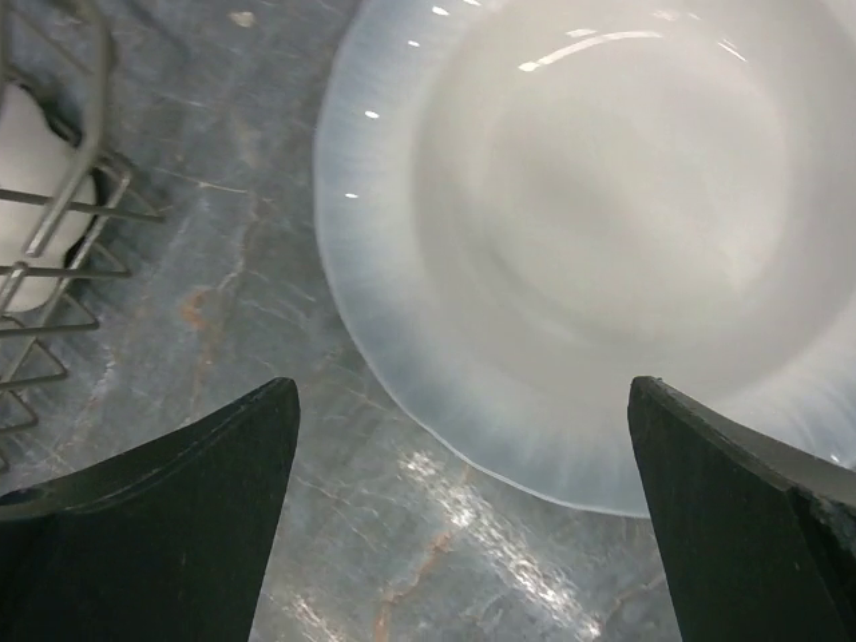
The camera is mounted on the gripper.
* **fingertips to the bowl seen at 694,193 along approach axis:** 0.079 m
* **left/right shift for the bowl seen at 694,193:** 0.079 m right
